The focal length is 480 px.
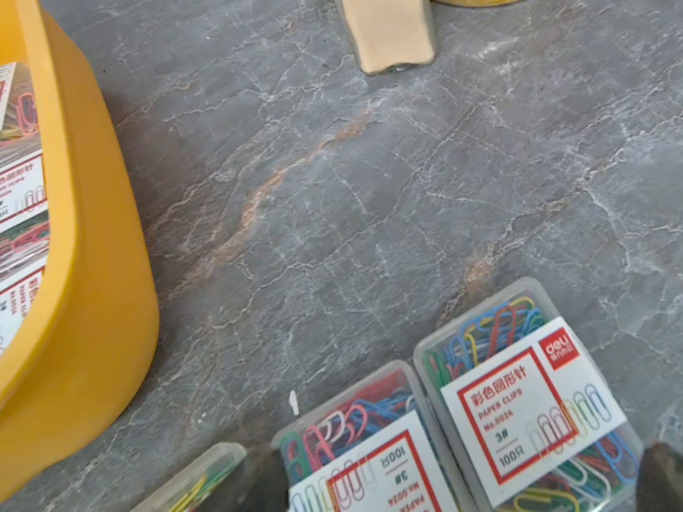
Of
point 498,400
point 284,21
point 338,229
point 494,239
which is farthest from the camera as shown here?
point 284,21

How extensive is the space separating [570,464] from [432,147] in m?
0.141

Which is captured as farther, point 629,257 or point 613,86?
point 613,86

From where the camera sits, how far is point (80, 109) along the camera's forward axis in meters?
0.229

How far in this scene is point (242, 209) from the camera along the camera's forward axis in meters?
0.248

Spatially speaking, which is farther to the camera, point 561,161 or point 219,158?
point 219,158

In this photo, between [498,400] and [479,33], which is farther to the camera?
[479,33]

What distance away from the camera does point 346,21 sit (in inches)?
8.93

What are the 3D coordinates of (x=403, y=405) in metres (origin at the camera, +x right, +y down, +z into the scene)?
(0.022, 0.045, 0.164)

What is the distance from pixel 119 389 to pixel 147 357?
0.047 feet

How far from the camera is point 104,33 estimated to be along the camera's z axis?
1.103 feet

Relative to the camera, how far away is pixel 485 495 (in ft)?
0.483

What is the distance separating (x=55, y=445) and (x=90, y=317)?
46 mm

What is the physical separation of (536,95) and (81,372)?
0.686ft

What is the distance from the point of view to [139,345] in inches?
8.29

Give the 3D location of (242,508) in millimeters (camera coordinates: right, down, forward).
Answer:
(-14, 37, 89)

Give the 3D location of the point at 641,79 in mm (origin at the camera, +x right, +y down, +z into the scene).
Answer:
(147, -80, 203)

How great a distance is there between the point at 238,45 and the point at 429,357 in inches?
8.49

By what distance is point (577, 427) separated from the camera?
142 mm

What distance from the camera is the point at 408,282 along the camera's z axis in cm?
20.6

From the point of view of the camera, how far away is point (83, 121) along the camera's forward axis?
0.744 ft

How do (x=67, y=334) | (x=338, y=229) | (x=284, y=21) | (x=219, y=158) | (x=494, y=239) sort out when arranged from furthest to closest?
(x=284, y=21) → (x=219, y=158) → (x=338, y=229) → (x=494, y=239) → (x=67, y=334)

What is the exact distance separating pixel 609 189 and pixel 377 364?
121 millimetres
